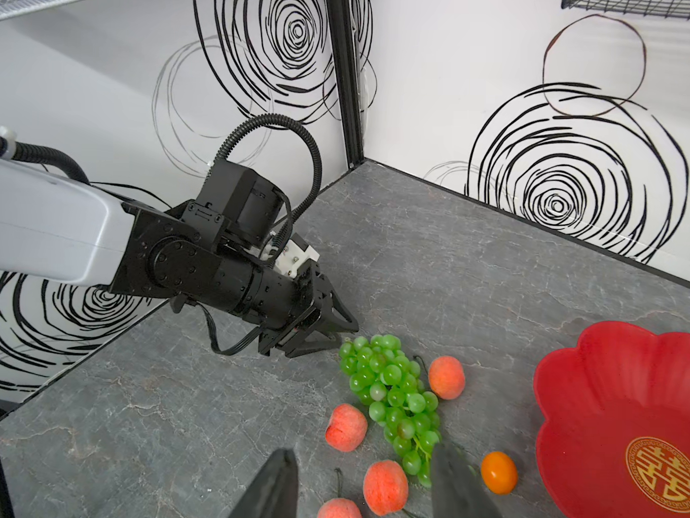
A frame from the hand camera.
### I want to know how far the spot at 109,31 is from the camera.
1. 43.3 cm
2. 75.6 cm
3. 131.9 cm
1

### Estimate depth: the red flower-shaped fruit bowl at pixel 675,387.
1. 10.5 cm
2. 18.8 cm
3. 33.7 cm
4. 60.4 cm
3

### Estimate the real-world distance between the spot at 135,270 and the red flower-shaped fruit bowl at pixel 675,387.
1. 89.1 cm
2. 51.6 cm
2

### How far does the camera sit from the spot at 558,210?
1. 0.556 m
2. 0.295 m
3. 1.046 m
1

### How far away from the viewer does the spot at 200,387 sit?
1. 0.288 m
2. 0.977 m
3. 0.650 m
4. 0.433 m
4

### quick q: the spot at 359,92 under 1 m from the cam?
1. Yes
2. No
1

